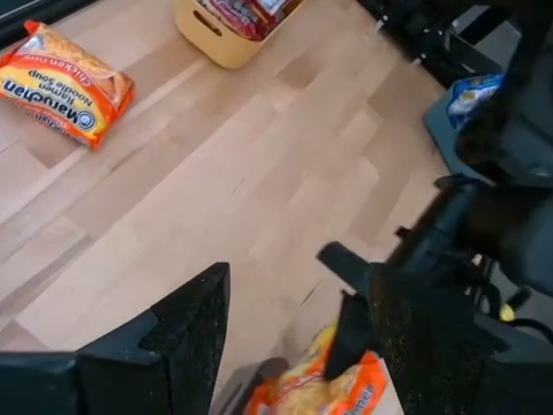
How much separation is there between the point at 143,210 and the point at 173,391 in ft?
1.32

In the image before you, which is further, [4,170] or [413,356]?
[4,170]

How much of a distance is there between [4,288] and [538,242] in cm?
45.6

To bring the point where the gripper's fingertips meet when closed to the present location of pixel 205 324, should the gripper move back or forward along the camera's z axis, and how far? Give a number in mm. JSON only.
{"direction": "back", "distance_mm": 33}

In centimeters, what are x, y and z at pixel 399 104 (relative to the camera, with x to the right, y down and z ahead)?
(23.0, -19.4, 71.1)

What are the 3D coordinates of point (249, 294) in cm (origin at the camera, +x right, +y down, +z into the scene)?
(-3.4, 10.8, 45.9)

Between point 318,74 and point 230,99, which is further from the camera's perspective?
point 318,74

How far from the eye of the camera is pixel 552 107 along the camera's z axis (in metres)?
0.34

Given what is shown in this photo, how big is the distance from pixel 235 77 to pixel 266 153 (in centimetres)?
12.9

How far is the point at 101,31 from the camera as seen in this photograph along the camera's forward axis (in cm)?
49.0

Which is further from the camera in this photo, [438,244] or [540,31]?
[540,31]

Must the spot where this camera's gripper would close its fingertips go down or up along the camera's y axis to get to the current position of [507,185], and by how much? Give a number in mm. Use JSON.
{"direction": "up", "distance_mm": 38}

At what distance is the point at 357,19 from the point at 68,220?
648 millimetres

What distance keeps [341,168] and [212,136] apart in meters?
0.21

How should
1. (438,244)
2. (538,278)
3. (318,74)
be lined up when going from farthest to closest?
1. (318,74)
2. (438,244)
3. (538,278)

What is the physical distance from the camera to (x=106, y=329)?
0.38m

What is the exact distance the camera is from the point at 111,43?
490mm

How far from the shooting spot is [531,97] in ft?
1.10

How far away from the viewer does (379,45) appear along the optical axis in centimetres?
74.5

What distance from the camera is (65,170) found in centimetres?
41.3

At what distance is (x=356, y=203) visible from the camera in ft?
1.92

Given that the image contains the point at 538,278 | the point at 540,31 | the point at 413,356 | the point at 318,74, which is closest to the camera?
the point at 413,356

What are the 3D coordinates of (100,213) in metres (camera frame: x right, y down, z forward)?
(-0.200, 0.007, 0.414)

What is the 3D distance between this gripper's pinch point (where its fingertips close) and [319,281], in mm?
410

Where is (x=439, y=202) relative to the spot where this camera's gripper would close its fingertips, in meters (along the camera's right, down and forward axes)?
(0.141, -0.025, 0.233)

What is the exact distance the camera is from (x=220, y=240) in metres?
0.47

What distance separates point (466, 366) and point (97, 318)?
39.3 centimetres
